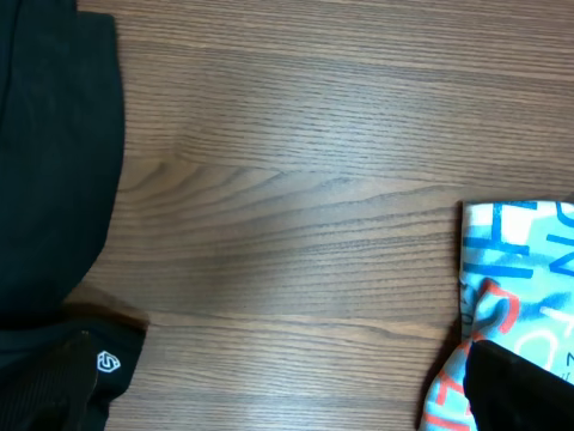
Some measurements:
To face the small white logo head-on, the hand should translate 14.0 cm left and 16.9 cm down.
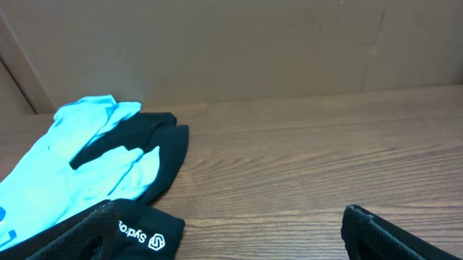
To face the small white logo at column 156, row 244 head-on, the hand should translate 8.2 cm left and 15.0 cm down.
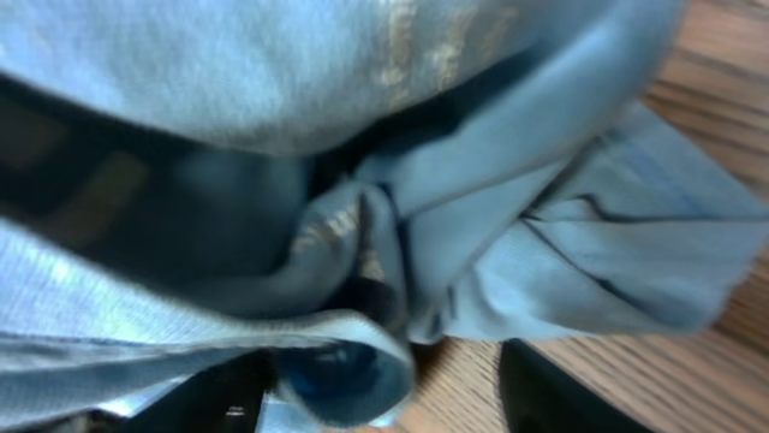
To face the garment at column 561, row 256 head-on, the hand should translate 4.6 cm right and 2.0 cm up.
